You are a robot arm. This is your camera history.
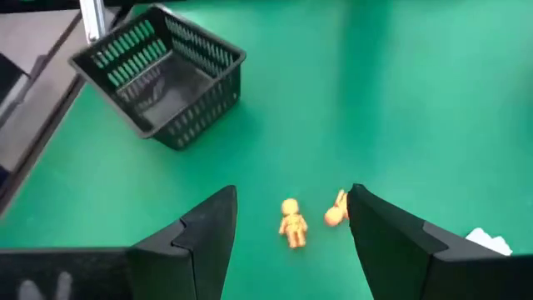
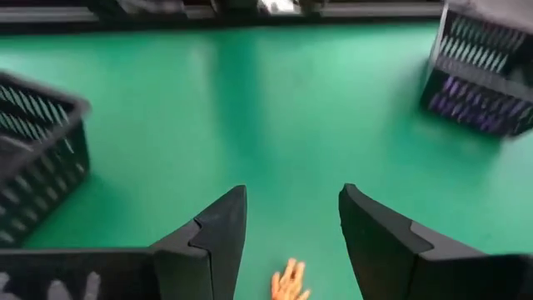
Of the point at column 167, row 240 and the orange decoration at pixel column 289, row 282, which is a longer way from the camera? The orange decoration at pixel column 289, row 282.
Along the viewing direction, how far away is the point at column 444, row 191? Roughly 21.2 cm.
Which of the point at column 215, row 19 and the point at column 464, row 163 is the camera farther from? The point at column 215, row 19.
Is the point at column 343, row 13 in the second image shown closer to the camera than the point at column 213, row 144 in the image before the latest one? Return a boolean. False
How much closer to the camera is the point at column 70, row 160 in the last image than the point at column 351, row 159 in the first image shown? 7.7 cm.
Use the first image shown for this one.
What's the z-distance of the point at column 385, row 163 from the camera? Roughly 22.6 cm.
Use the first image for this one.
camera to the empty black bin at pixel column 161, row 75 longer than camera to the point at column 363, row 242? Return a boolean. True
